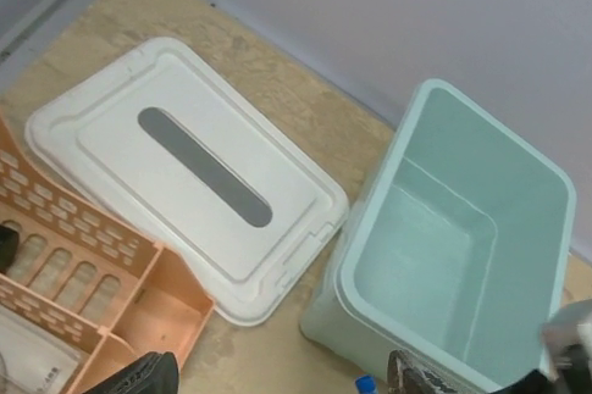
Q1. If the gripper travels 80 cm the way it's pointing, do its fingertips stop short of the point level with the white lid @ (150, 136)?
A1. No

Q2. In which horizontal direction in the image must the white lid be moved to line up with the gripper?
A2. Right

